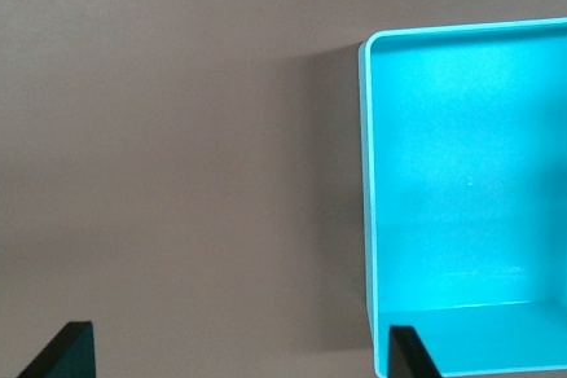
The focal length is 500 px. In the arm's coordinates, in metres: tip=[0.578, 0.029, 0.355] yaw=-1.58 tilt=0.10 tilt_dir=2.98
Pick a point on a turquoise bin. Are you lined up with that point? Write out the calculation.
Turquoise bin: pixel (510, 132)
Going straight down, the gripper lands at: (269, 137)
Gap right in the image ≈ 0.249 m
Gap up in the image ≈ 0.003 m
Image right, in the arm's axes = (cos(yaw), sin(yaw)) = (cos(-1.58), sin(-1.58)) = (-0.009, -1.000)
Image up, in the arm's axes = (-sin(yaw), cos(yaw)) = (1.000, -0.009)
Move = gap right × image right + gap up × image up = 0.249 × (-0.009, -1.000) + 0.003 × (1.000, -0.009) = (0.001, -0.249) m
Goal = tip + move = (0.578, 0.029) + (0.001, -0.249) = (0.579, -0.220) m
Distance to move = √(0.001² + (-0.249)²) = 0.249 m
Lined up (within 0.02 m)? 0.249 ≥ 0.02, so no
